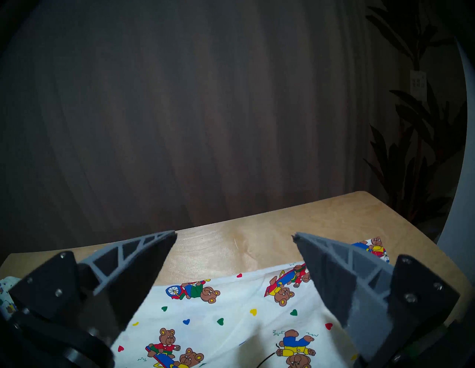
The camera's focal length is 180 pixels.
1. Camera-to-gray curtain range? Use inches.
30.4
